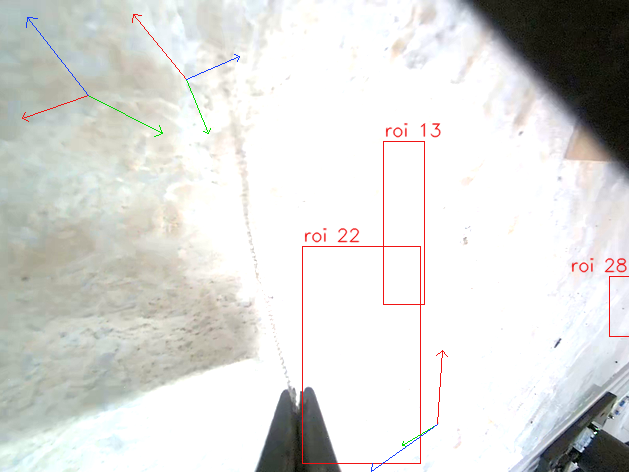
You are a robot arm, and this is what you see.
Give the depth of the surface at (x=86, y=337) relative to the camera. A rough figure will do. around 3 inches
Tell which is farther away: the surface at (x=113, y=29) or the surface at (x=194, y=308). the surface at (x=194, y=308)
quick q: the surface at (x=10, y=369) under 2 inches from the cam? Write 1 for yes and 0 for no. 0
